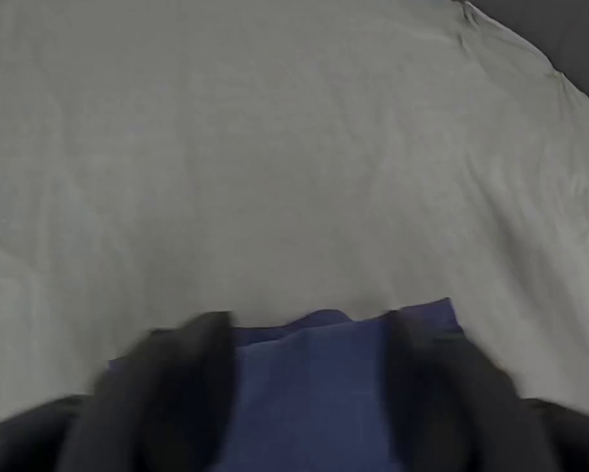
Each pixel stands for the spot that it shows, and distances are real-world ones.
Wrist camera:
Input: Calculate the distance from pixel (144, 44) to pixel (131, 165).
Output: ~24.5 cm
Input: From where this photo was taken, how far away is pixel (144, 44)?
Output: ~44.4 cm
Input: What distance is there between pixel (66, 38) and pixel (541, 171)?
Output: ~75.7 cm
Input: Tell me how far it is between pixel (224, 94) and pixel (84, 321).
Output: ~30.2 cm
